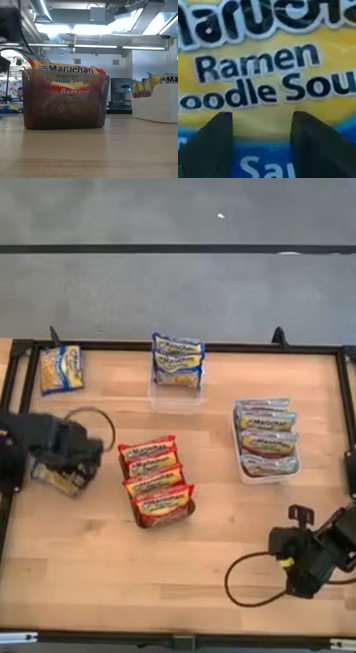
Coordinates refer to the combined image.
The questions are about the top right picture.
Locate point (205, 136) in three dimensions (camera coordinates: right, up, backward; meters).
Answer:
(-0.015, -0.011, -0.086)

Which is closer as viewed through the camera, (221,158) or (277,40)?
(221,158)

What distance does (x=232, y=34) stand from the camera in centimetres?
10.8

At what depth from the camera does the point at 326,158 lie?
7.9 centimetres

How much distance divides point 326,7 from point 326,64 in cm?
1.7

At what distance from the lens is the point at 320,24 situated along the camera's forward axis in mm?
109

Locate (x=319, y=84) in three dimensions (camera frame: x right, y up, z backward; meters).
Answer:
(0.015, 0.002, -0.113)

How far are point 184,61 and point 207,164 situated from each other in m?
0.046

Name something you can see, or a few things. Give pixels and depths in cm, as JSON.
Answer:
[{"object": "packet", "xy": [245, 69], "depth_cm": 11.1}]

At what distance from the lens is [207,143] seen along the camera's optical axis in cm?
8.3

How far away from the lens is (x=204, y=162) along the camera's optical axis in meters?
0.073

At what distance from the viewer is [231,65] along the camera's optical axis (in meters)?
0.111

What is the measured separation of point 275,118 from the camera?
0.115m

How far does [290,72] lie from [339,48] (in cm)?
1.6

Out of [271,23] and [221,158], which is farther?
[271,23]

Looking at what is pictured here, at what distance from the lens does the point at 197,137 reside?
8.6 cm
